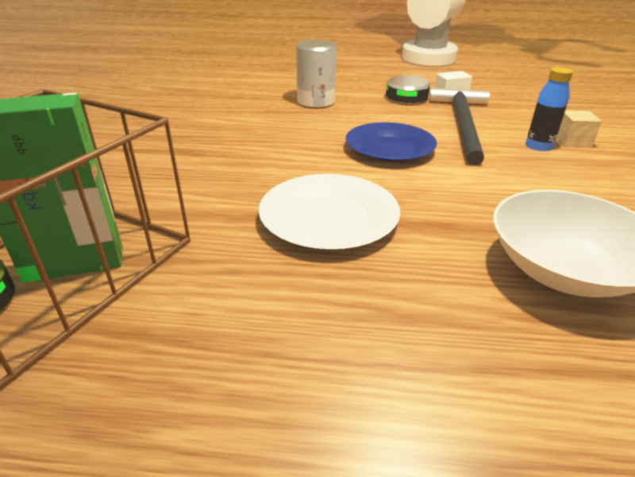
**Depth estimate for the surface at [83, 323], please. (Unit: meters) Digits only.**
0.42

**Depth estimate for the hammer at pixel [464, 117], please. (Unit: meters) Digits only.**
0.79

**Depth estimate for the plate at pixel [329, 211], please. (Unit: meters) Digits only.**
0.58

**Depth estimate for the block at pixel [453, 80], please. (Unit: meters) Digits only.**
0.93

